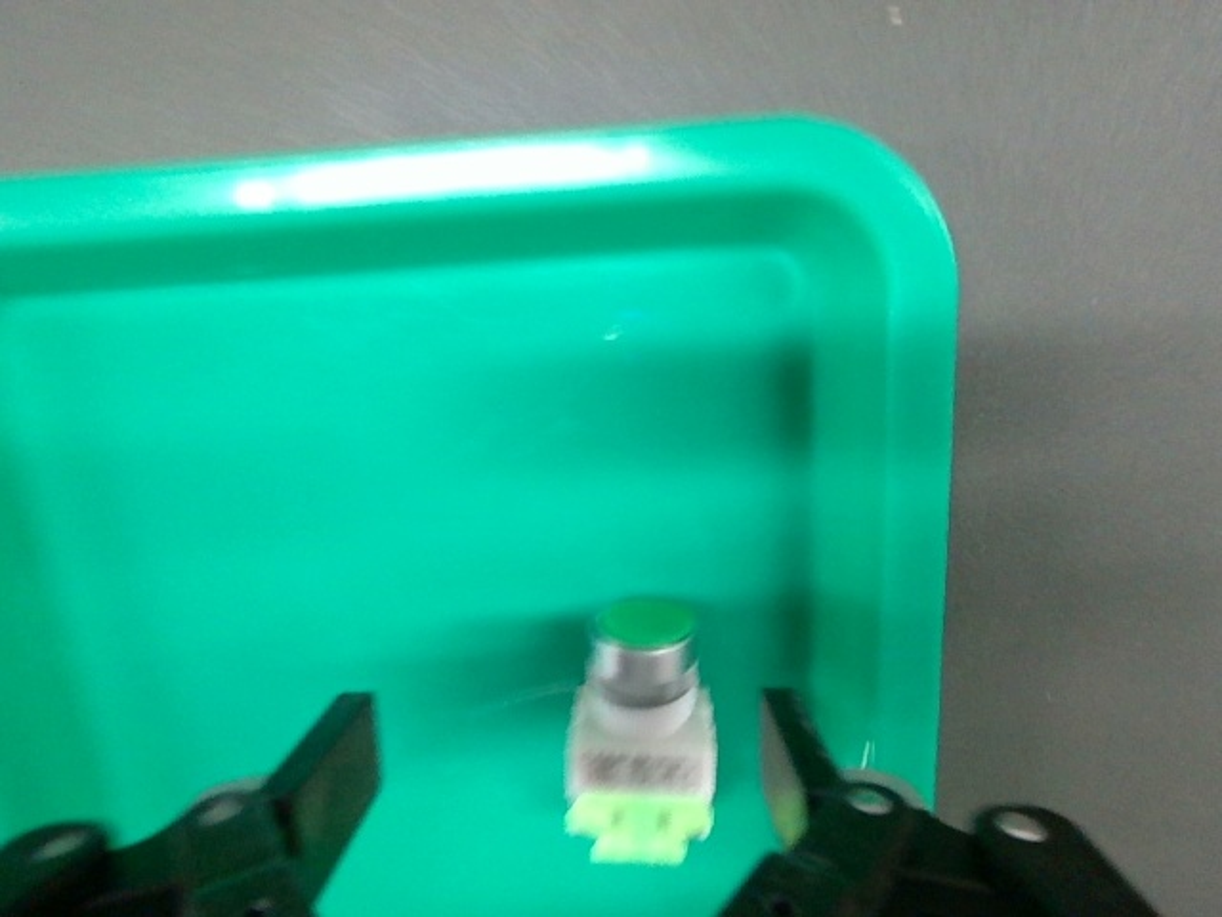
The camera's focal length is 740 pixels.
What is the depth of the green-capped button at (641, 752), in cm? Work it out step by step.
Physical span ≈ 6.8 cm
Edges: (641, 602), (641, 862)
Span in pixels = 862 - 602 = 260 px
Depth = focal length × physical span / span in pixels = 740 × 6.8 / 260 = 19.4 cm
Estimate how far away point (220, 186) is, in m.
0.156
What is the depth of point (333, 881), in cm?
23.3
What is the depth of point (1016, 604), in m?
0.201
